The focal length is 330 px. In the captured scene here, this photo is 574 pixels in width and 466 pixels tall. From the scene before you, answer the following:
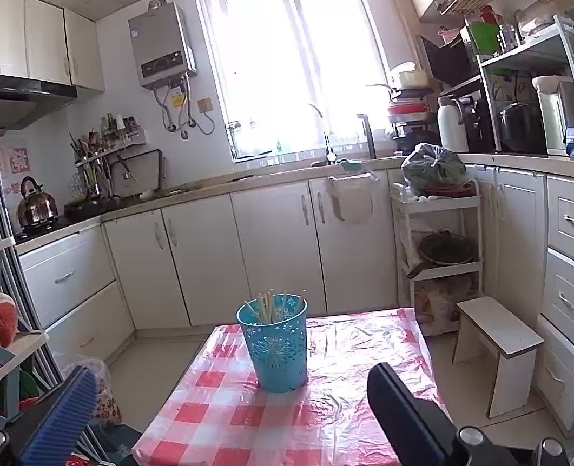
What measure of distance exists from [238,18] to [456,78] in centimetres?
143.8

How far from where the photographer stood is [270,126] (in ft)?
6.756

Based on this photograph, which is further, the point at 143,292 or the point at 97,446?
the point at 143,292

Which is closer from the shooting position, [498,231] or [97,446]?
[97,446]

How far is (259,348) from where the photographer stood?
0.561 meters

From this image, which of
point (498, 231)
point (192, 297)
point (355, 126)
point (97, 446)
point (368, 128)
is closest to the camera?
point (97, 446)

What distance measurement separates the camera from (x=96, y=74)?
189.3 centimetres

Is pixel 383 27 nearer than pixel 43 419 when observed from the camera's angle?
No

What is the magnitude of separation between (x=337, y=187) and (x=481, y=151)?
0.776 metres

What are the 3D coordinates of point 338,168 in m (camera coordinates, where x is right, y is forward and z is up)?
(0.239, 1.483, 0.294)

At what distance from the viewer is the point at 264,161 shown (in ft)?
6.846

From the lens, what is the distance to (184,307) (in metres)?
1.714

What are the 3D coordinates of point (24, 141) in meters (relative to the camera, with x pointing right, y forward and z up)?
(-1.656, 1.611, 0.675)

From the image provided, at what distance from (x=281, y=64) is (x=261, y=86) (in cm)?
20.6

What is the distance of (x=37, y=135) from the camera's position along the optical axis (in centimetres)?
173.4

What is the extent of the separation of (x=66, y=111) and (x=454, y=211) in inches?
99.78

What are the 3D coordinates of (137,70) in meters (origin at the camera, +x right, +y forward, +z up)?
(-0.898, 1.803, 1.085)

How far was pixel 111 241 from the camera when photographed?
1.655 metres

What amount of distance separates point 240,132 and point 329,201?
0.893m

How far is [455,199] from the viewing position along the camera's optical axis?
1.213 m

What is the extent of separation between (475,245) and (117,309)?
186.3 centimetres

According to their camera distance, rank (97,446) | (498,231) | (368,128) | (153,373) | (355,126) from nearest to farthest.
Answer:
1. (97,446)
2. (498,231)
3. (153,373)
4. (368,128)
5. (355,126)

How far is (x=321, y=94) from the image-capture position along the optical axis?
1.983 meters
